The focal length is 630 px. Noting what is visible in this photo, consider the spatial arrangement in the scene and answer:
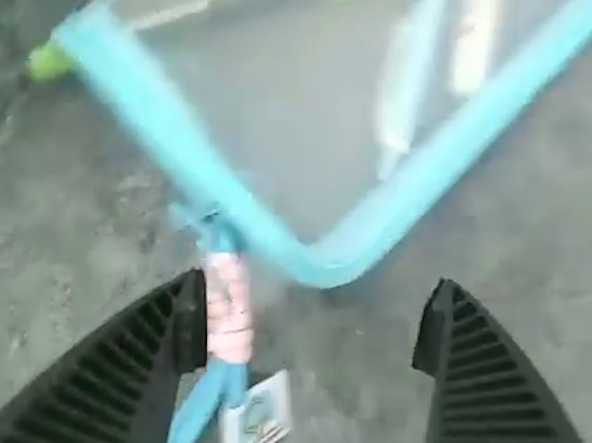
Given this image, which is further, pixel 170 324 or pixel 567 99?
pixel 567 99

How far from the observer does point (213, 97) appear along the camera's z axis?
0.218 meters

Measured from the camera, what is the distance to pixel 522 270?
0.814 ft

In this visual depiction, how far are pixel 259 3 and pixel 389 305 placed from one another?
0.119 m

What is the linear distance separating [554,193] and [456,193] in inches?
1.58

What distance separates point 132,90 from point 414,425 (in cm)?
16.0

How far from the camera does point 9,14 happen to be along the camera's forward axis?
8.01 inches

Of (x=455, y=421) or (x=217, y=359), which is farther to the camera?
(x=217, y=359)

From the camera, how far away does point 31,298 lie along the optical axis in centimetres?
21.1

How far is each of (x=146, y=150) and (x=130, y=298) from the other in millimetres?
52

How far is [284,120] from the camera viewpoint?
22.4cm

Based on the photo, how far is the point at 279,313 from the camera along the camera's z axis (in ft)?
0.750

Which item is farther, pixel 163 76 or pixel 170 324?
pixel 163 76

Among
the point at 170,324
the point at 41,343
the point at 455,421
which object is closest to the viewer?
the point at 455,421

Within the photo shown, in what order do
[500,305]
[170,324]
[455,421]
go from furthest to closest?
[500,305] → [170,324] → [455,421]

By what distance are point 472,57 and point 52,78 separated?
0.498 feet

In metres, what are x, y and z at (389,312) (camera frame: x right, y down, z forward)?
(0.035, 0.034, 0.238)

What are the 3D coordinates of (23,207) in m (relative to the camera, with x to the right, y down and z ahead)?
(-0.092, -0.005, 0.209)

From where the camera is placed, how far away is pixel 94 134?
212mm

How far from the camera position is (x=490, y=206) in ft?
0.800

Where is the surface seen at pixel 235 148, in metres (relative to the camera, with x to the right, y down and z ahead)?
(-0.021, -0.026, 0.221)

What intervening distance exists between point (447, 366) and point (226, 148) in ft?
0.438

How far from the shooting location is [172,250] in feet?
0.719
